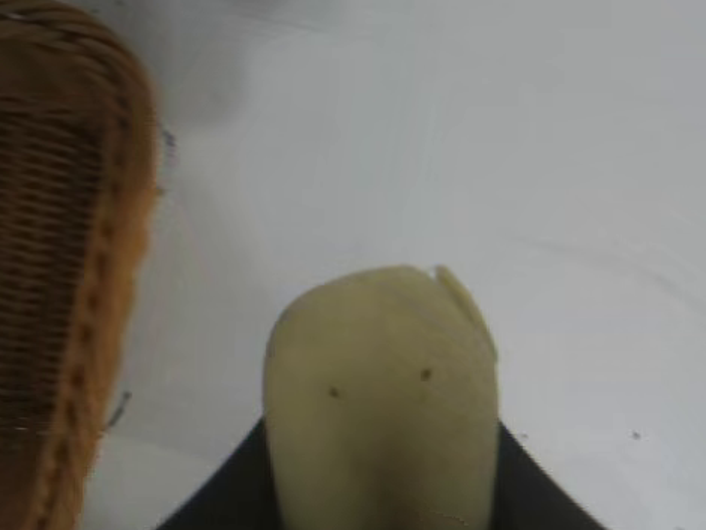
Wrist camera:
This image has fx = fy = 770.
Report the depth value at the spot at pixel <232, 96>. About 31 centimeters.
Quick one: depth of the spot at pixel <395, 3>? About 31 centimeters.
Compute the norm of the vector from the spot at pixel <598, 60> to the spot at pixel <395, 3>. About 8 centimeters.
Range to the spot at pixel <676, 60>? About 31 centimeters.
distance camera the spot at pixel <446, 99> About 31 centimeters.
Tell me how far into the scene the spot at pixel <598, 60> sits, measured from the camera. About 31 centimeters.
